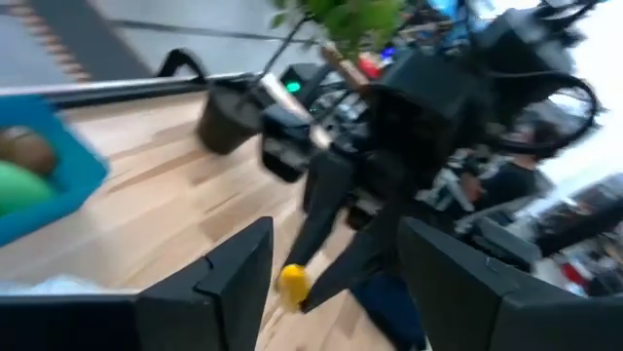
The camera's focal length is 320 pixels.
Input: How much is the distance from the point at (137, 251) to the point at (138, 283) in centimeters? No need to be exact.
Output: Around 4 centimeters
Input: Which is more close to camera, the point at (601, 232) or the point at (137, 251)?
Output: The point at (137, 251)
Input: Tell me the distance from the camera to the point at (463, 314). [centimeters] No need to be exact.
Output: Around 7 centimeters
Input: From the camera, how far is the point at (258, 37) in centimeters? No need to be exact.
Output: Around 355 centimeters
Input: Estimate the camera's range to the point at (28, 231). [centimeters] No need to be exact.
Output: Around 32 centimeters
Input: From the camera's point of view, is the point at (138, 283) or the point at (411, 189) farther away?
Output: The point at (138, 283)
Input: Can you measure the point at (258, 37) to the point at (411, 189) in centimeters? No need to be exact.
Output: Around 379 centimeters
